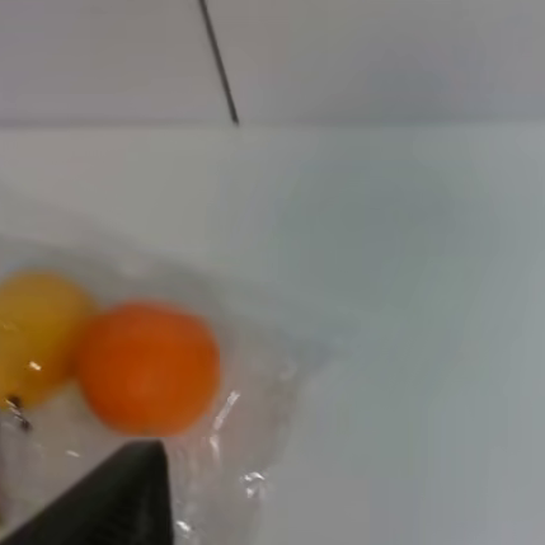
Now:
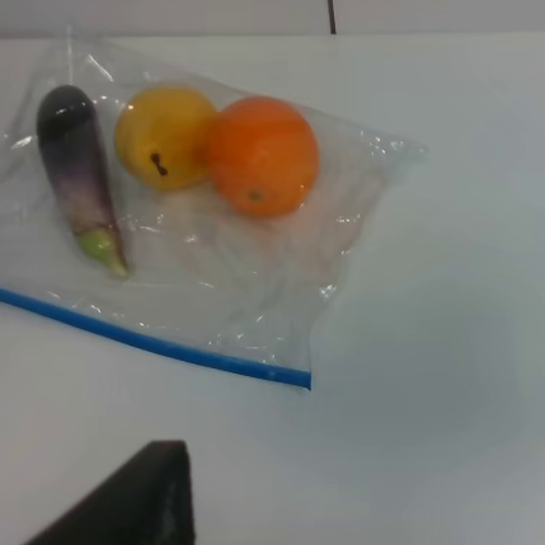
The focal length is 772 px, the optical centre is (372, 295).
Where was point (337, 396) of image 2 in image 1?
out of view
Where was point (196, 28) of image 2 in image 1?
[72, 125]
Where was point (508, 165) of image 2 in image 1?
[442, 339]
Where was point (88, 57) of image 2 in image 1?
out of view
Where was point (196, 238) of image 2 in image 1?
[79, 453]
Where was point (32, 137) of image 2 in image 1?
out of view
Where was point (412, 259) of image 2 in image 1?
[332, 486]
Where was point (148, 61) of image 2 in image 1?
[15, 176]
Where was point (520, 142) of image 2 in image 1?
[455, 304]
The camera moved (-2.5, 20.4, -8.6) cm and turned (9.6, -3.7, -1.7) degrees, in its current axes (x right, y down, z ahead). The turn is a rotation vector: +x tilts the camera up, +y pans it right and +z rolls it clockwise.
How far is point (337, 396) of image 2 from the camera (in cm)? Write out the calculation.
Same point in image 1: out of view, so can't triangulate
Depth by eye ≈ 43.8 cm
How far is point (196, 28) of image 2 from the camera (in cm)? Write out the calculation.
Same point in image 1: (72, 125)
Lens distortion: small
With the camera's turn undone = (72, 125) rotated by (-9.6, 3.7, 1.7) degrees = (137, 252)
Shift in y = 252 - 28 = 224 px
Pixels from centre = 252 - 295 = -43 px
Depth = (focal length × move down - pixels from centre × move ahead) / shift = (772 × 20.4 - (-43) × (-8.6)) / 224 = (15748.8 - 369.8) / 224 = 15379 / 224 = 68.7 cm
